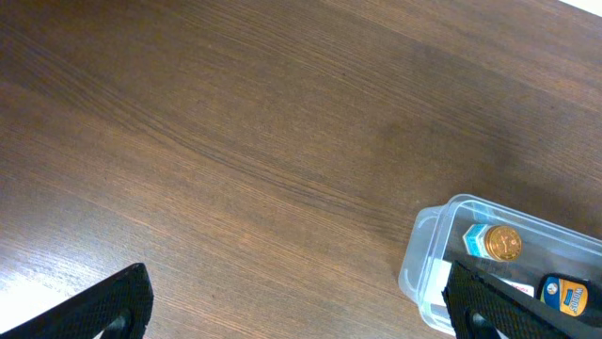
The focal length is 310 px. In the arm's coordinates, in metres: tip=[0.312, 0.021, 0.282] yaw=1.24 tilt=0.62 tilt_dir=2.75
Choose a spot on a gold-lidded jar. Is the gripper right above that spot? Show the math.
Gold-lidded jar: at (502, 236)
Going straight down, the gripper lands at: (290, 234)
Gap right in the image ≈ 0.238 m
Gap up in the image ≈ 0.000 m
Image right, in the arm's axes = (cos(yaw), sin(yaw)) = (cos(1.24), sin(1.24)) = (0.325, 0.946)
Image up, in the arm's axes = (-sin(yaw), cos(yaw)) = (-0.946, 0.325)
Move = gap right · image right + gap up · image up = 0.238 · (0.325, 0.946) + 0.000 · (-0.946, 0.325) = (0.077, 0.225) m
Target = tip + move = (0.312, 0.021) + (0.077, 0.225) = (0.389, 0.246) m
Length of the move = √(0.077² + 0.225²) = 0.238 m
Lined up (within 0.02 m)? 0.238 ≥ 0.02, so no
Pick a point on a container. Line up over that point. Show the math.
Container: at (434, 243)
Going straight down, the gripper lands at: (290, 234)
Gap right in the image ≈ 0.141 m
Gap up in the image ≈ -0.004 m
Image right, in the arm's axes = (cos(yaw), sin(yaw)) = (cos(1.24), sin(1.24)) = (0.325, 0.946)
Image up, in the arm's axes = (-sin(yaw), cos(yaw)) = (-0.946, 0.325)
Move = gap right · image right + gap up · image up = 0.141 · (0.325, 0.946) + (-0.004) · (-0.946, 0.325) = (0.050, 0.132) m
Target = tip + move = (0.312, 0.021) + (0.050, 0.132) = (0.362, 0.153) m
Length of the move = √(0.050² + 0.132²) = 0.141 m
Lined up before moving (within 0.02 m)? 0.141 ≥ 0.02, so no
